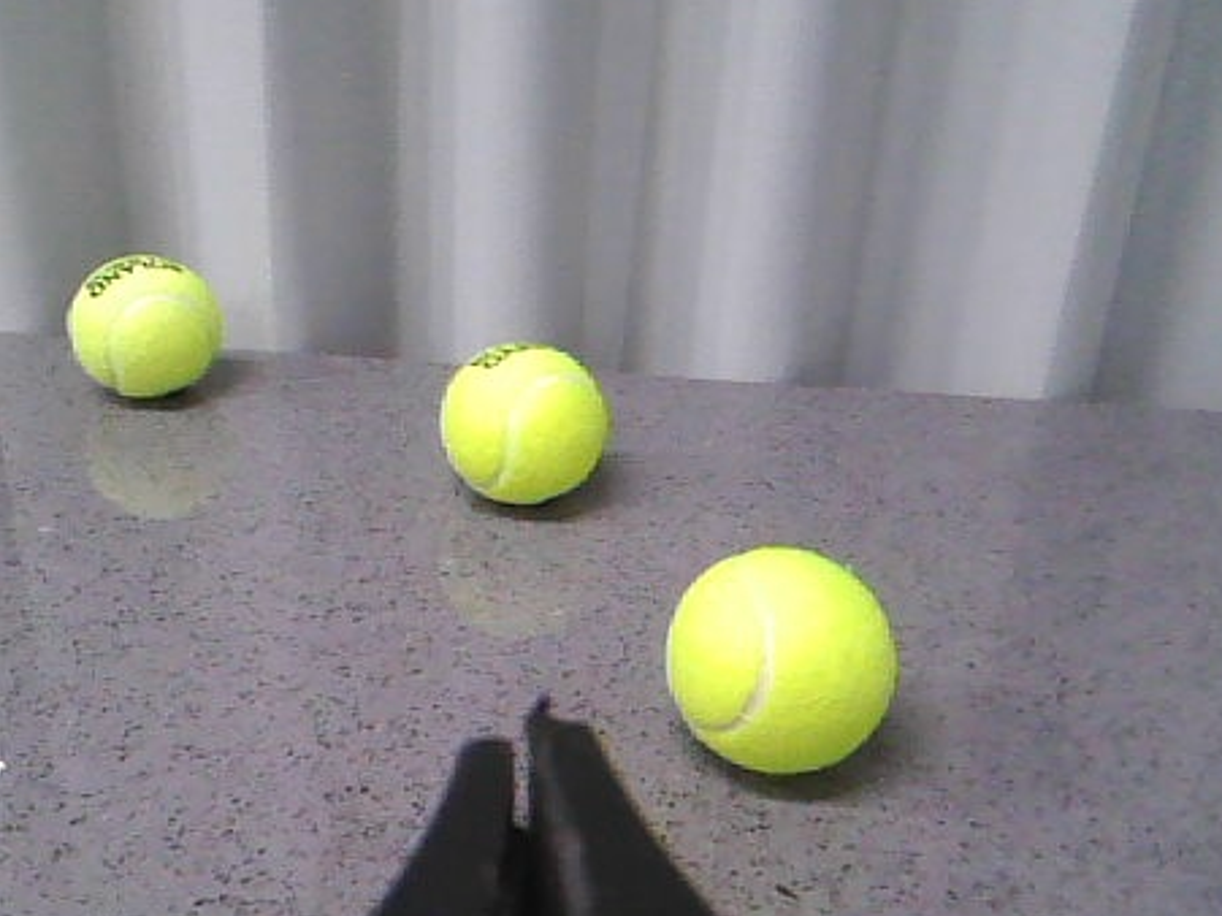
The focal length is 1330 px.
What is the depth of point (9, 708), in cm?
42.2
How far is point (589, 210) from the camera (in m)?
0.69
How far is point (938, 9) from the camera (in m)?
0.64
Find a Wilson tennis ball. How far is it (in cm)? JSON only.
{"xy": [144, 318], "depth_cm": 60.3}
